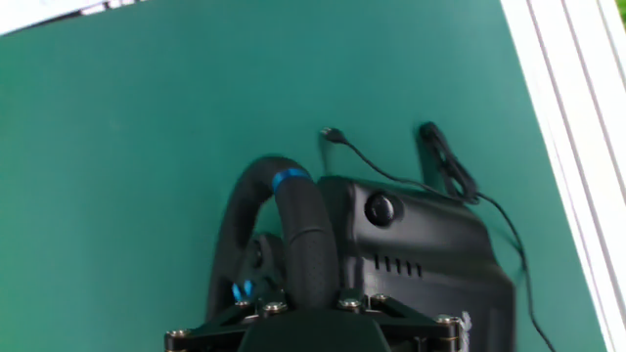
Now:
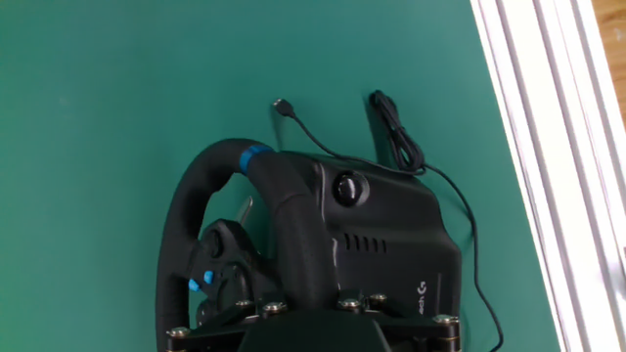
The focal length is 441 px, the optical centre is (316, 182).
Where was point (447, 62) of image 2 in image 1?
[495, 95]
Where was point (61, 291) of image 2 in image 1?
[94, 319]
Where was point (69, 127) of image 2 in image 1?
[115, 149]
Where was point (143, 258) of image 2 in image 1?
[183, 285]
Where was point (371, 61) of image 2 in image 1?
[420, 92]
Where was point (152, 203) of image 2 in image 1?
[196, 228]
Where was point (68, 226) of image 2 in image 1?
[107, 250]
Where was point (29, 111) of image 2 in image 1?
[75, 133]
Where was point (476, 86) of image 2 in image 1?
[524, 119]
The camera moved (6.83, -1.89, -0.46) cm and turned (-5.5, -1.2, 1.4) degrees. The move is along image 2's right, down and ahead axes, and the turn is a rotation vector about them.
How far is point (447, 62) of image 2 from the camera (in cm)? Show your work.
Same point in image 1: (495, 95)
Lens distortion: small
Corrected for the turn = (495, 95) rotated by (5.5, 1.2, -1.4) degrees = (508, 44)
Disparity in x = 508 - 447 = 61 px
Pixels from centre = 508 - 316 = 192 px
Depth = (focal length * move right - pixels from centre * move ahead) / disparity = (441 * 6.83 - 192 * (-0.46)) / 61 = (3012.03 - (-88.32)) / 61 = 3100.35 / 61 = 50.8 cm
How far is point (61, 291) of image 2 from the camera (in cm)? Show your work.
Same point in image 1: (94, 319)
Lens distortion: small
Corrected for the turn = (94, 319) rotated by (5.5, 1.2, -1.4) degrees = (114, 278)
Disparity in x = 114 - 61 = 53 px
Pixels from centre = 114 - 316 = -202 px
Depth = (focal length * move right - pixels from centre * move ahead) / disparity = (441 * 6.83 - (-202) * (-0.46)) / 53 = (3012.03 - 92.92) / 53 = 2919.11 / 53 = 55.1 cm
